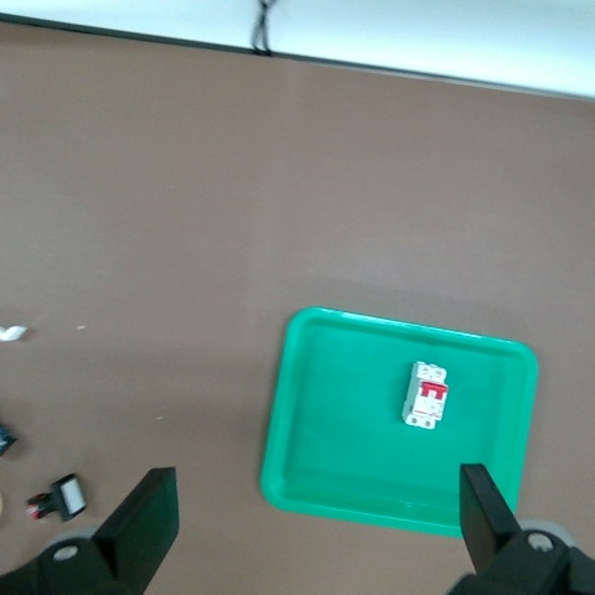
Would the green tray make it through a 80 cm-wide passage? Answer in JSON.
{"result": true}
Looking at this photo, what's the depth of the green tray? (in cm) Answer in JSON.
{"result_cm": 64.0}
